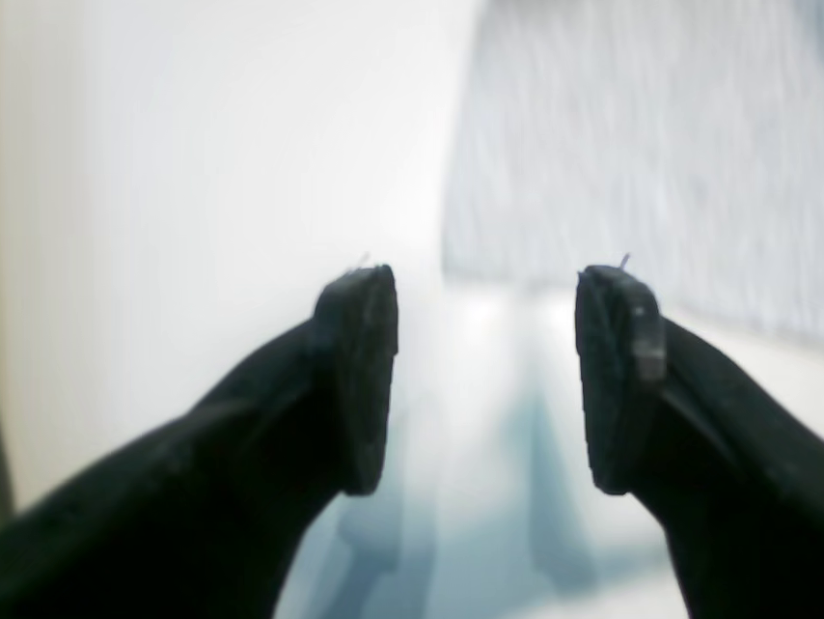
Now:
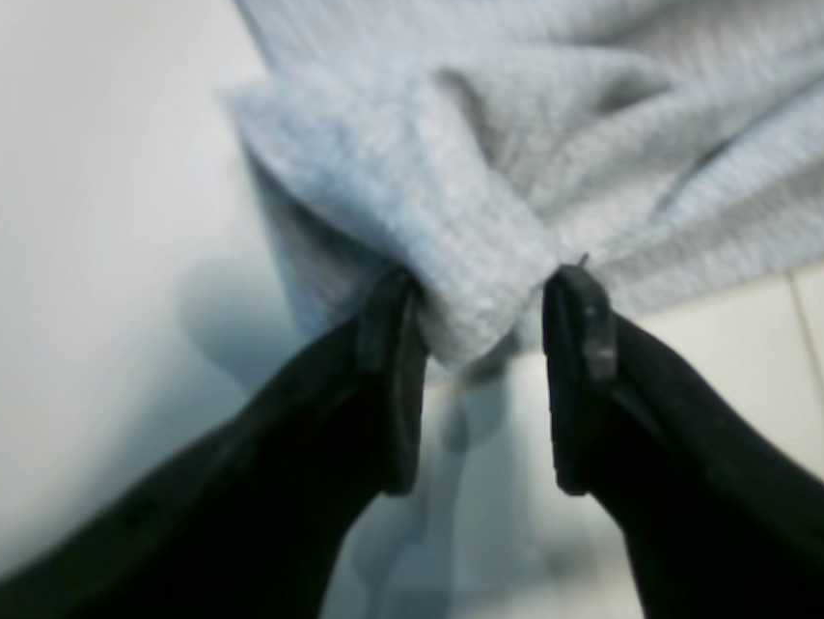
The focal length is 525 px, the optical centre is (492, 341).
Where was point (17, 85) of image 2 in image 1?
out of view
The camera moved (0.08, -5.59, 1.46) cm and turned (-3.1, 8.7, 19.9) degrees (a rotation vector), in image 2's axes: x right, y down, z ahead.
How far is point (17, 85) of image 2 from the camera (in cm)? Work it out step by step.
In image 1: out of view, so can't triangulate
Depth ≈ 13.5 cm
